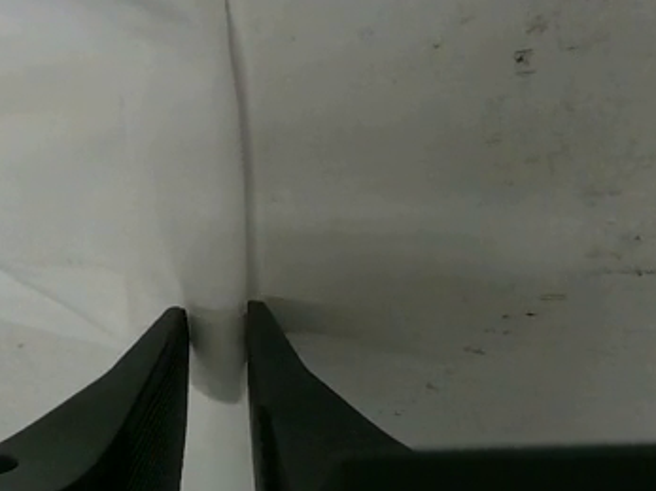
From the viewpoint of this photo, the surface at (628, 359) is 12 cm away.
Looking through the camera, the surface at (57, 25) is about 15 cm away.
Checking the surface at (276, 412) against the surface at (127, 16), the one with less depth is the surface at (276, 412).
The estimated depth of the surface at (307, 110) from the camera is 13 cm.
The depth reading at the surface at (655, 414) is 12 cm.
